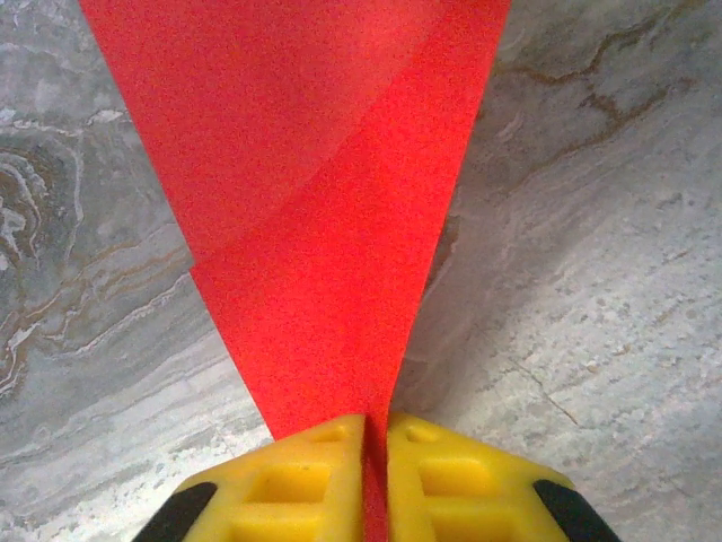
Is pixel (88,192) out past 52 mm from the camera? Yes.
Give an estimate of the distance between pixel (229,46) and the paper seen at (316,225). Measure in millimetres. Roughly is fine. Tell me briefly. My estimate is 52 mm.
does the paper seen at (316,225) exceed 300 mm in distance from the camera No.
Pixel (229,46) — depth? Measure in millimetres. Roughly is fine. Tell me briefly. Looks like 112 mm.
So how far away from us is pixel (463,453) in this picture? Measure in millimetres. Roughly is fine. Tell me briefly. Close to 71 mm.
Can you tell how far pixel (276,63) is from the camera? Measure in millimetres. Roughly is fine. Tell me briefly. It's about 110 mm away.
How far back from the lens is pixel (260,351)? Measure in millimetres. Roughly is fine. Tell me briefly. I'd say 109 mm.
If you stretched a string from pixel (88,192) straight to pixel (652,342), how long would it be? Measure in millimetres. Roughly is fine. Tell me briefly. They're about 147 mm apart.
